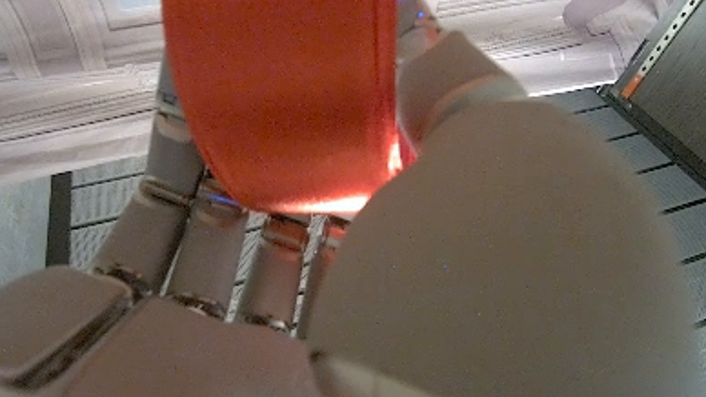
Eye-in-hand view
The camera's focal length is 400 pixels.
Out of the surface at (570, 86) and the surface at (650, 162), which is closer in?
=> The surface at (570, 86).
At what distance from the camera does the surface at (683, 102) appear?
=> Approx. 2.01 metres.
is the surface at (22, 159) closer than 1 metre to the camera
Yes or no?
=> Yes.
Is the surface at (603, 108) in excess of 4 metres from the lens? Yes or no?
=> No.
